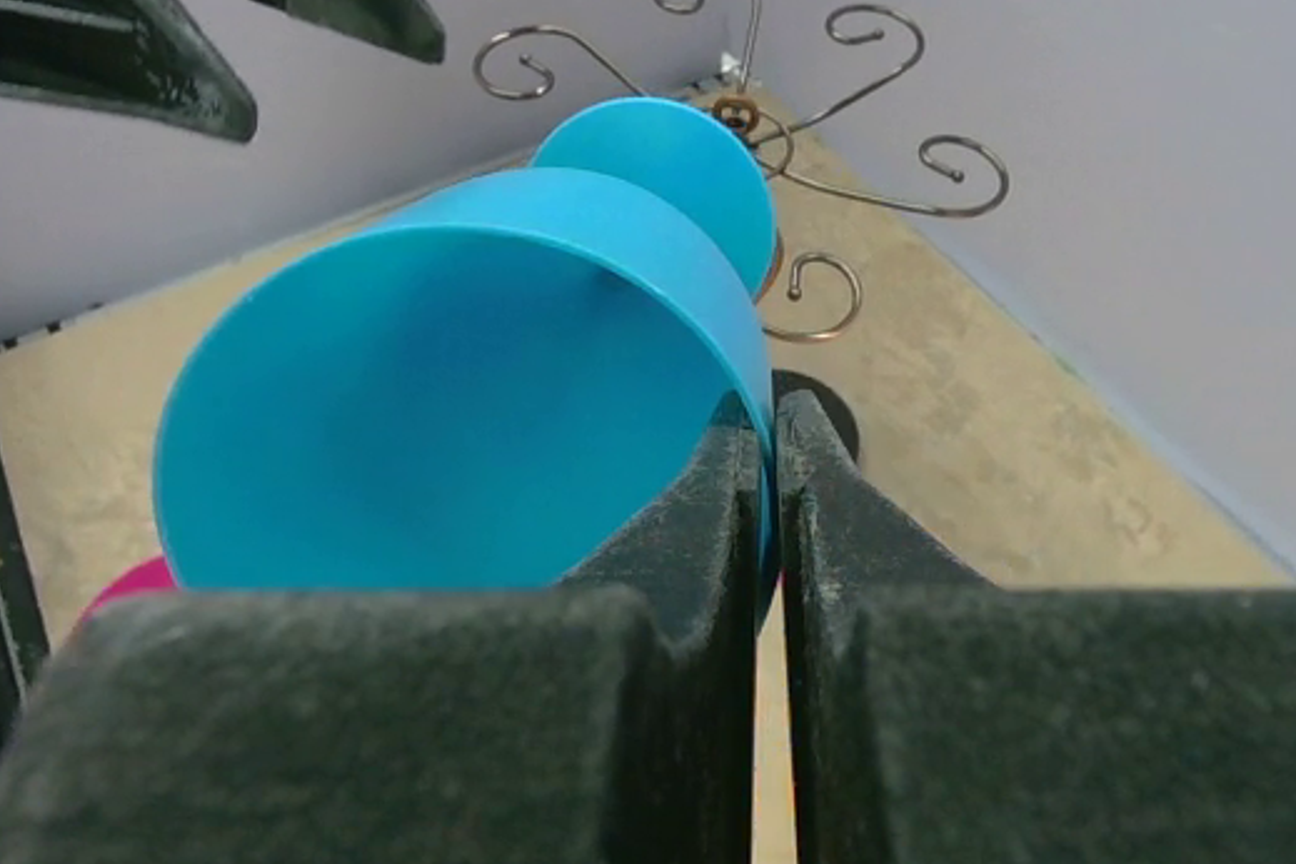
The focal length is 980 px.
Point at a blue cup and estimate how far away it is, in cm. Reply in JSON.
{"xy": [448, 400], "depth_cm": 17.6}
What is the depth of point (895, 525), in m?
0.092
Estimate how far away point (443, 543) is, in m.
0.169
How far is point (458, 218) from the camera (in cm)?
12.2
